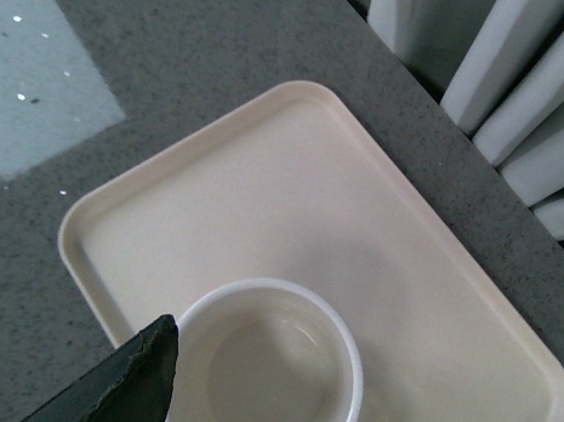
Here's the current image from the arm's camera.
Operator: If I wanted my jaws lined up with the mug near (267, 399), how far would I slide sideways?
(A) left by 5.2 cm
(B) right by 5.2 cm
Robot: A
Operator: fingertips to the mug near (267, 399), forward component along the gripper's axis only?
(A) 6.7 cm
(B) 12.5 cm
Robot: B
